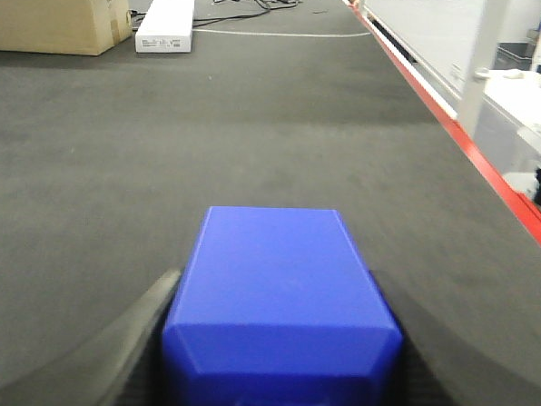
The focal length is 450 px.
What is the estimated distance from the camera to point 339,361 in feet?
0.30

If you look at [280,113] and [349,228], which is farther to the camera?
[280,113]

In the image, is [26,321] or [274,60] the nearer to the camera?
[26,321]

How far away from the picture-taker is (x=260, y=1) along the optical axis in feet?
6.52

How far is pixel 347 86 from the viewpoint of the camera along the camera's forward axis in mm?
988

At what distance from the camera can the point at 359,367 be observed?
90 millimetres

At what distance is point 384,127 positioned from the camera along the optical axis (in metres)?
0.79

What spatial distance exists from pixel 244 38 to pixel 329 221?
4.340 ft

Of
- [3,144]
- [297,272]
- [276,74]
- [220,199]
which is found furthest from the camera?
[276,74]

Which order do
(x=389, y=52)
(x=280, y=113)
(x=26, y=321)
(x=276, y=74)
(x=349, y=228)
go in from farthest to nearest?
1. (x=389, y=52)
2. (x=276, y=74)
3. (x=280, y=113)
4. (x=349, y=228)
5. (x=26, y=321)

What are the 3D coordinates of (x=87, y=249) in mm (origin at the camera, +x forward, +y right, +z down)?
(488, -195, 49)

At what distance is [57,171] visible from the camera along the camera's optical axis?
632 mm

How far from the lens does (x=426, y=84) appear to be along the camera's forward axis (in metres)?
1.01

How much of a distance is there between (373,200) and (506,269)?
0.569ft

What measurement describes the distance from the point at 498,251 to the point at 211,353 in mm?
488

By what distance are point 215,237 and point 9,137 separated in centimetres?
72.1

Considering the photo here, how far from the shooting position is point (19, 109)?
2.697 ft

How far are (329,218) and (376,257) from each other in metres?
0.35

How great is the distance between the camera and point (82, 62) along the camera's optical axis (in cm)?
109.3

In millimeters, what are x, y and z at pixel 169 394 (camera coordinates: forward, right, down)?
(94, -21, 39)

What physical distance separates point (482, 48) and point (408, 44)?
1.533ft

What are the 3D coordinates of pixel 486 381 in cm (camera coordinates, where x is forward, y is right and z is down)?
(7.6, 3.6, 3.0)

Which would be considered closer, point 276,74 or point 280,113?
point 280,113
